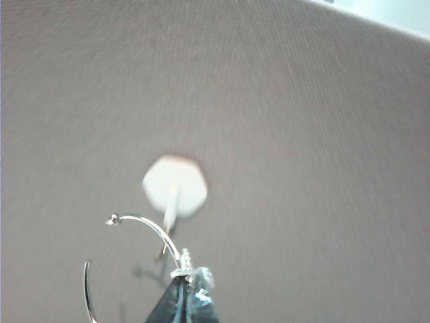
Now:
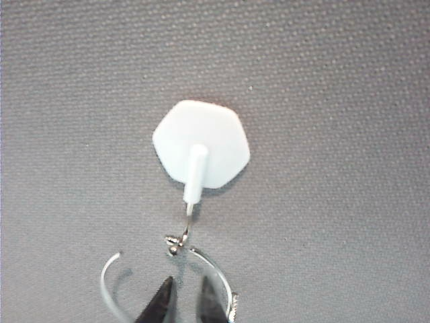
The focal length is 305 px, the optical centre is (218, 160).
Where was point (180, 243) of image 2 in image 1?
[162, 251]
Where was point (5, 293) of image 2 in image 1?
[30, 285]
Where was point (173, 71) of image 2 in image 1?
[156, 141]
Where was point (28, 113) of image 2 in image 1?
[58, 162]
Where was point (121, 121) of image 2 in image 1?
[122, 169]
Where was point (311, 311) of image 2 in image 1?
[257, 296]
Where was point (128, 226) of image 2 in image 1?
[126, 237]
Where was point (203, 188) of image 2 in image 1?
[177, 215]
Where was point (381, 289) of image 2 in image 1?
[303, 281]
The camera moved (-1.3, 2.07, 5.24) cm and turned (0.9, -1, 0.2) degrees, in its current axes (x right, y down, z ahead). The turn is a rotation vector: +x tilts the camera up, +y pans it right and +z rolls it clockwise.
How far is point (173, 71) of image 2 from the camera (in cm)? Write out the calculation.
Match in image 1: (156, 141)
Lens distortion: small
With the camera's turn undone = (156, 141) rotated by (-0.9, 1, -0.2) degrees = (162, 146)
Disparity in y = 146 − 71 = 75 px
Pixels from centre = 146 − 160 = -14 px
Depth = (focal length × move down − pixels from centre × move ahead) / disparity = (305 × 2.07 − (-14) × 5.24) / 75 = (631.35 − (-73.36)) / 75 = 704.71 / 75 = 9.4 cm
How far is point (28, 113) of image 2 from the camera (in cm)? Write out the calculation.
Match in image 1: (58, 162)
Lens distortion: small
With the camera's turn undone = (58, 162) rotated by (-0.9, 1, -0.2) degrees = (65, 167)
Disparity in y = 167 − 113 = 54 px
Pixels from centre = 167 − 160 = 7 px
Depth = (focal length × move down − pixels from centre × move ahead) / disparity = (305 × 2.07 − 7 × 5.24) / 54 = (631.35 − 36.68) / 54 = 594.67 / 54 = 11.0 cm
